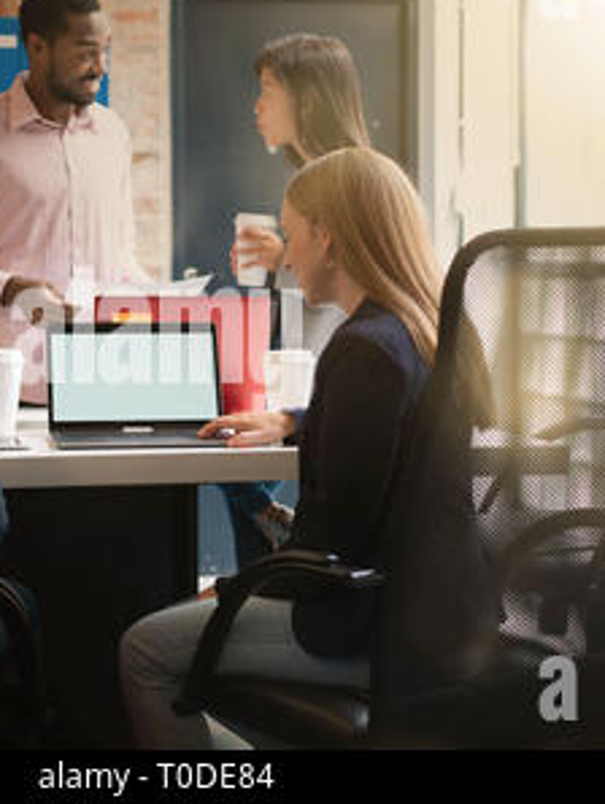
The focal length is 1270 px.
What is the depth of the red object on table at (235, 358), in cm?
228.1
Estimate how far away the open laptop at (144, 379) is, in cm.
223.2
